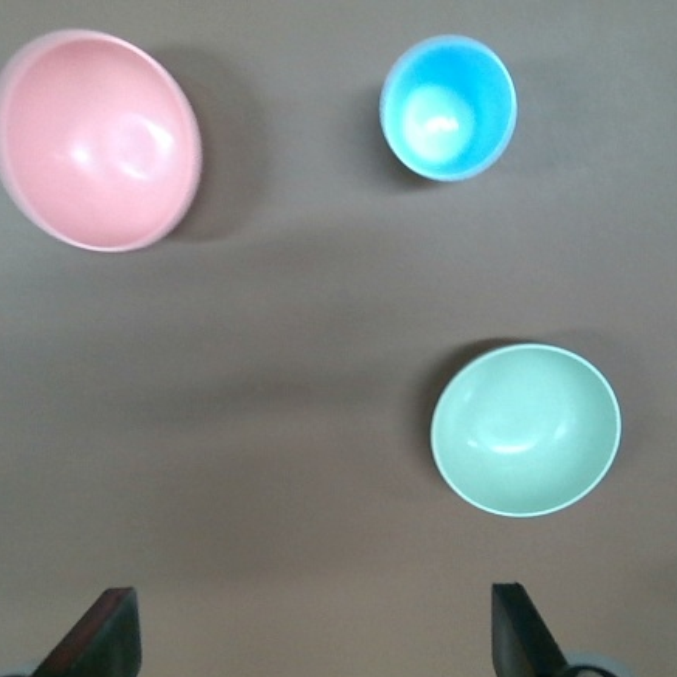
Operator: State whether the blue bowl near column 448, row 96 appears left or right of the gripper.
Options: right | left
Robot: right
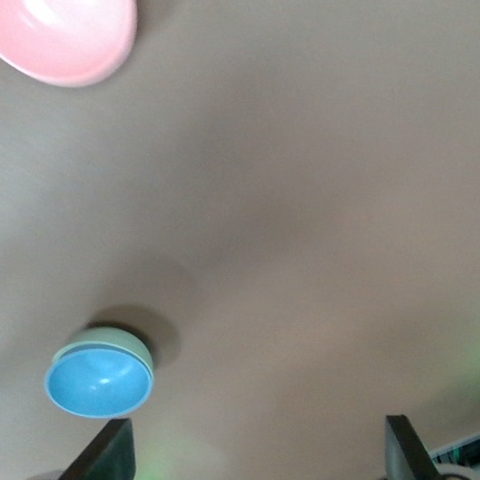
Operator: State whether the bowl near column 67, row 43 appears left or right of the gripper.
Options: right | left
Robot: left
